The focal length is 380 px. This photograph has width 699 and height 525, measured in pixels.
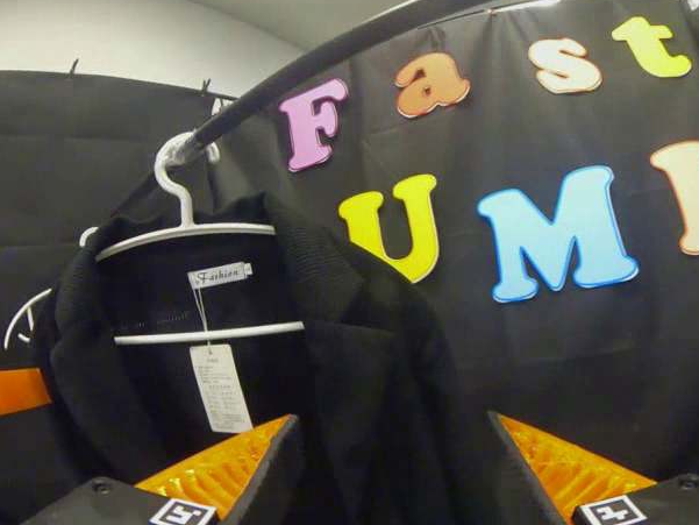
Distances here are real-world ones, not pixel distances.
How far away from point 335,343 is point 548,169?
0.747m

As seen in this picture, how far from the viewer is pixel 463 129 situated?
871mm

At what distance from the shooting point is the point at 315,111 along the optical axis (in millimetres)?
1113

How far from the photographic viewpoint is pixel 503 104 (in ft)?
2.683

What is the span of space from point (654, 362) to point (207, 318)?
2.735 ft

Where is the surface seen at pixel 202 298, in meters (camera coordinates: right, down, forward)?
(-0.127, 0.035, 0.301)

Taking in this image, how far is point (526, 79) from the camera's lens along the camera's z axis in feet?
2.580

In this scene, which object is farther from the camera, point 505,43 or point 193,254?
point 505,43

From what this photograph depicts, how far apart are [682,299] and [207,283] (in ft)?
2.830

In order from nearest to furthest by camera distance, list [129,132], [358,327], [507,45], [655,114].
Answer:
[358,327] < [655,114] < [507,45] < [129,132]

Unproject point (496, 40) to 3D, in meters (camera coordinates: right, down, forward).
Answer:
(0.399, -0.734, 0.832)

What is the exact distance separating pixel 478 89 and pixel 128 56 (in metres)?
2.190

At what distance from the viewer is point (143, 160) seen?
1101 mm

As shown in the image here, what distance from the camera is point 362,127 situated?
1.025 m

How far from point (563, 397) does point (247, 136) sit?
1.310 m

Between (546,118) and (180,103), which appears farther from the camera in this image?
(180,103)

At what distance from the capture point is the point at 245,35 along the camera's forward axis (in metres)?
2.339

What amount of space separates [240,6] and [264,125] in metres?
2.036

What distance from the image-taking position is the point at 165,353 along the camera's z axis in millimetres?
300

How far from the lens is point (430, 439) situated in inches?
11.51

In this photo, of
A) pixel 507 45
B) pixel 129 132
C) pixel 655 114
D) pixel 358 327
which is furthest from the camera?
pixel 129 132

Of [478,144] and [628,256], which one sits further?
[478,144]

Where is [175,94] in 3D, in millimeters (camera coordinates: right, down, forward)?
(-694, -722, 1188)
